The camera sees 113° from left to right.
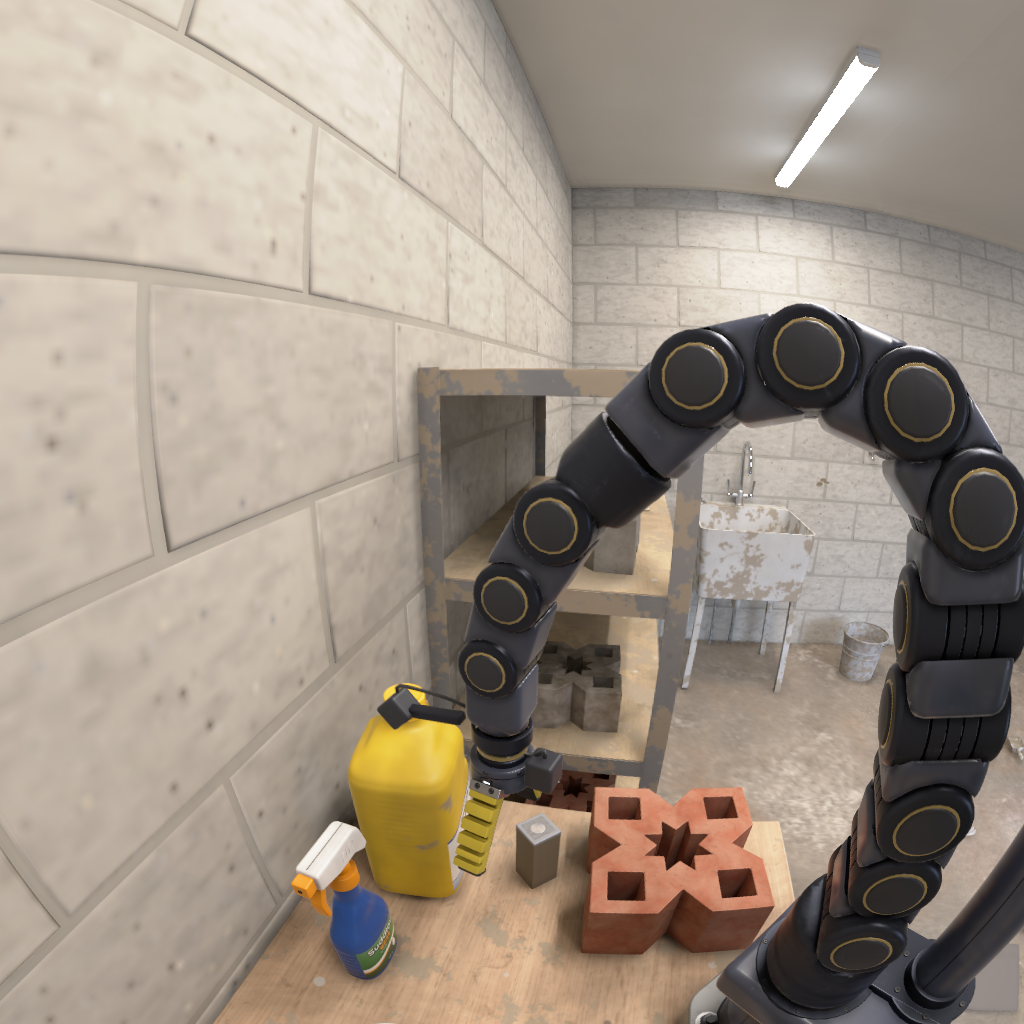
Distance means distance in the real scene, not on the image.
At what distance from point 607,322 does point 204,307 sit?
255.4 cm

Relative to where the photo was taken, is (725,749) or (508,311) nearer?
(508,311)

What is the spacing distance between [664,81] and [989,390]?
2.60m

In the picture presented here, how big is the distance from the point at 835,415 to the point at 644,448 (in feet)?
0.31

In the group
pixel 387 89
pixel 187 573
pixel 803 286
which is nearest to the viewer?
pixel 187 573

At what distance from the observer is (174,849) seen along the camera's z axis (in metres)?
0.33

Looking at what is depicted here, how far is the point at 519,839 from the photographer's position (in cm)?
54.2

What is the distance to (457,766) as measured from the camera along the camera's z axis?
0.53 metres

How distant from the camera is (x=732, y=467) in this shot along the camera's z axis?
2.67m

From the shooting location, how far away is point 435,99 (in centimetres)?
74.4

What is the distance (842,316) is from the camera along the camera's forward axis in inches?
7.70

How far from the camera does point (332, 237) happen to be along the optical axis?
0.54 meters

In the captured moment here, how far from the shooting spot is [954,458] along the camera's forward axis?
169 mm

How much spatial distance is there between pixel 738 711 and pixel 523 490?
1.60 meters

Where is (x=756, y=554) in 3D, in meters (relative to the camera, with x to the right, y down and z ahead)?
(1.105, 0.192, 2.174)

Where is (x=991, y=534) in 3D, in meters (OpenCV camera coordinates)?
(0.206, 0.010, 0.157)

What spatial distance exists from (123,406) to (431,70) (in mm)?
842

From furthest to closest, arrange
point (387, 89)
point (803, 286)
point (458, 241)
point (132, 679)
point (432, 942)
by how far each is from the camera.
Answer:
1. point (803, 286)
2. point (458, 241)
3. point (387, 89)
4. point (432, 942)
5. point (132, 679)

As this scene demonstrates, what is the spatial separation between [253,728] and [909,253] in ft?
11.35

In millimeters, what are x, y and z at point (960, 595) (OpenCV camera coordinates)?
(201, 37, 171)

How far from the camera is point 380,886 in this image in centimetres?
52.2

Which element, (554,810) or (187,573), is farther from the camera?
(554,810)

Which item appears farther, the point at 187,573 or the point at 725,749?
the point at 725,749
